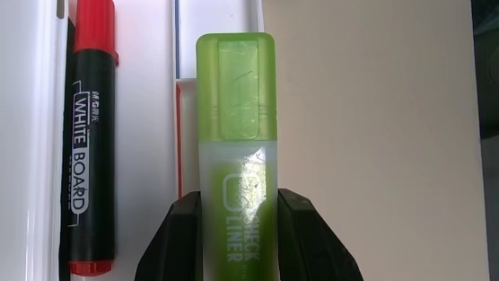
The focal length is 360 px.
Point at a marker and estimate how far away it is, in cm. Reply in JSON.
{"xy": [89, 132], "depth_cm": 14.1}
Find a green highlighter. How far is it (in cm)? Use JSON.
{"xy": [234, 62], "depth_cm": 10.8}
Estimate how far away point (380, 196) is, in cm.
15.5
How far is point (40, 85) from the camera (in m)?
0.142
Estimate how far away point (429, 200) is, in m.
0.154
